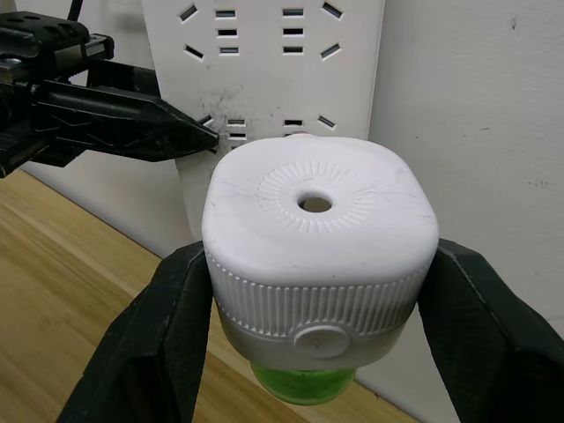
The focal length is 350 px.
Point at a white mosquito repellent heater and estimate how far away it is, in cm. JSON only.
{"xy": [317, 229], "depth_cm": 7.8}
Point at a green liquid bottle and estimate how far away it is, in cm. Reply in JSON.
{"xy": [303, 388], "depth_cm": 10.1}
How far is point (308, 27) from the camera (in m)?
0.122
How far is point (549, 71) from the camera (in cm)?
13.2
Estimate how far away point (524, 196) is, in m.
0.160
